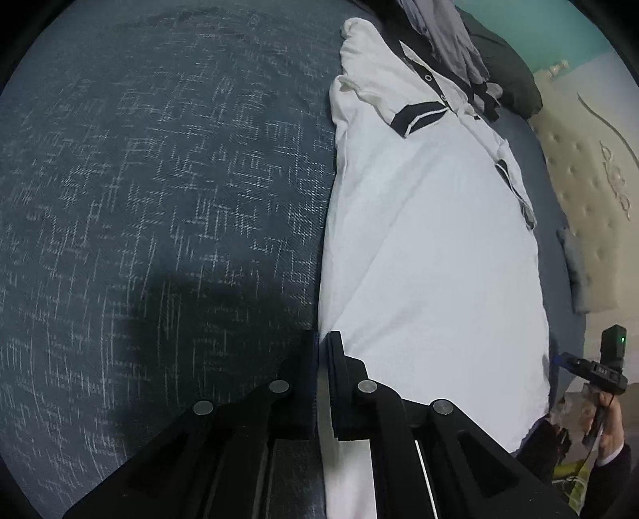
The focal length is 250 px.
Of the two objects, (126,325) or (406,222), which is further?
(406,222)

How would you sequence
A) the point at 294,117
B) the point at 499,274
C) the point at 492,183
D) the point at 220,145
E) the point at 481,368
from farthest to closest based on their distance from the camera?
the point at 492,183, the point at 499,274, the point at 481,368, the point at 294,117, the point at 220,145

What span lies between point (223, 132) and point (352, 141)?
0.296 ft

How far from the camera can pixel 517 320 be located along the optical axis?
0.240 m

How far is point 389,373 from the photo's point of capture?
134 millimetres

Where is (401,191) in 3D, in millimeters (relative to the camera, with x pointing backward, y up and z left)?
(-172, 62, -62)

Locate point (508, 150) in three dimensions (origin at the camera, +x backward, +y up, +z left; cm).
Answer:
(-37.9, 27.6, -42.7)

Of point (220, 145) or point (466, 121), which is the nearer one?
point (220, 145)

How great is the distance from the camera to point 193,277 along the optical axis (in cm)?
10.8

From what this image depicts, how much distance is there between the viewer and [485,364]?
183mm

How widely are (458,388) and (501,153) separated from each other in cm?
47.8

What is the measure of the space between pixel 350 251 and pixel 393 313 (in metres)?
0.047

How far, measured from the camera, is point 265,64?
15.3 centimetres

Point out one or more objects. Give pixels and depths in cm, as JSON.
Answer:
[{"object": "white polo shirt", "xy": [431, 247], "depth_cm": 17.3}]

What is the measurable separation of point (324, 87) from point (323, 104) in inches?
1.13

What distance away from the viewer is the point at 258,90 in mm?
144

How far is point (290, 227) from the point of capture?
0.449 feet

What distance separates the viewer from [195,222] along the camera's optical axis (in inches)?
4.43
